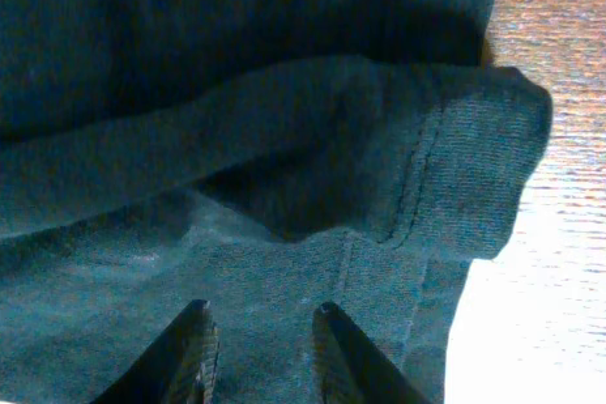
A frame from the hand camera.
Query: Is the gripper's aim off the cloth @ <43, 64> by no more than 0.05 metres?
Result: no
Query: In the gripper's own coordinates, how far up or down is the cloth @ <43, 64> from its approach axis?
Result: 0.049 metres up
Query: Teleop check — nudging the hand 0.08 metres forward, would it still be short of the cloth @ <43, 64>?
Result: no
